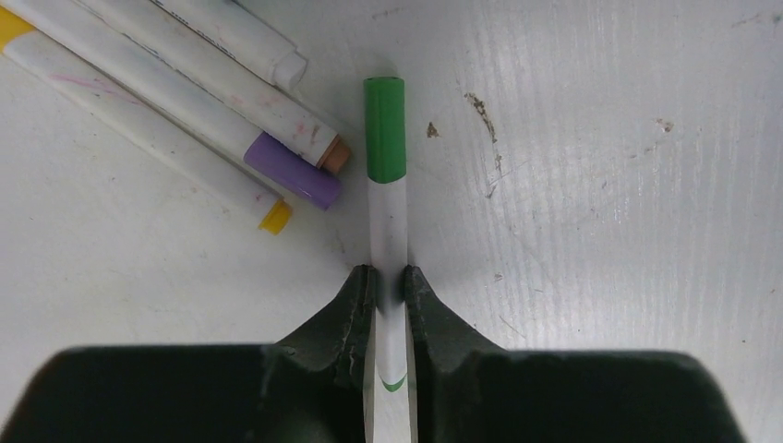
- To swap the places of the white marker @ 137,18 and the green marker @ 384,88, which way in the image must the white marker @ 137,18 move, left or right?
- Right
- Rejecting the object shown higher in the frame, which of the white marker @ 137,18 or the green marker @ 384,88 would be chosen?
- The green marker
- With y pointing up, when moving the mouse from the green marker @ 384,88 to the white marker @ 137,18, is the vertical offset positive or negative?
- Positive
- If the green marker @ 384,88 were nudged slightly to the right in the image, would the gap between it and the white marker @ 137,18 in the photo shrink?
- No
